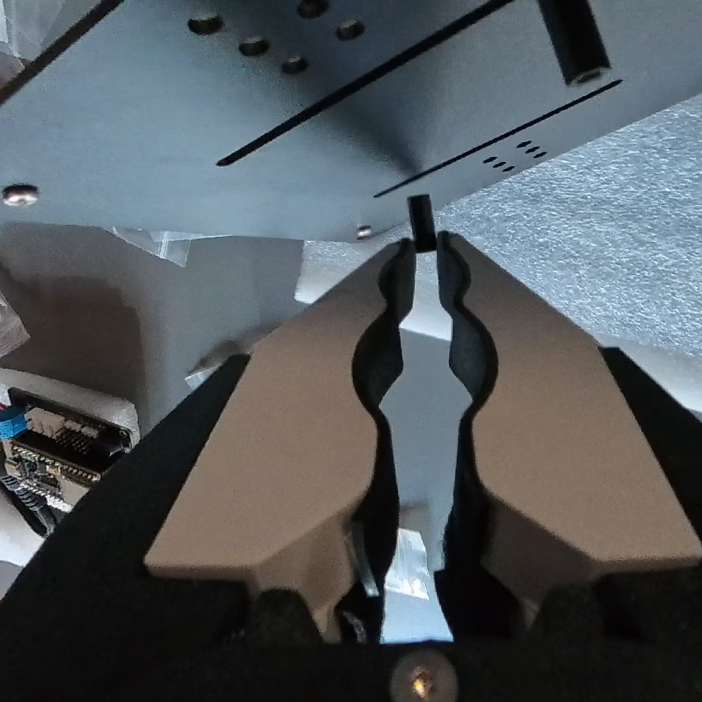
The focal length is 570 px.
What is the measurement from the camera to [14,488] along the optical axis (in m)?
0.315

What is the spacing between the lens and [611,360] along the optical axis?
0.291ft

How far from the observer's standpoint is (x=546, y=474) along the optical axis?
0.073 m

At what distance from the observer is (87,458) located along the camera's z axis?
0.894 ft

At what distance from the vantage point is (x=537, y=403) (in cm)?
8.3

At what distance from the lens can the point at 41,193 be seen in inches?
4.06

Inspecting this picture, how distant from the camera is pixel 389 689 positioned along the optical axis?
54mm

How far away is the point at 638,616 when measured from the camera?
2.31 inches
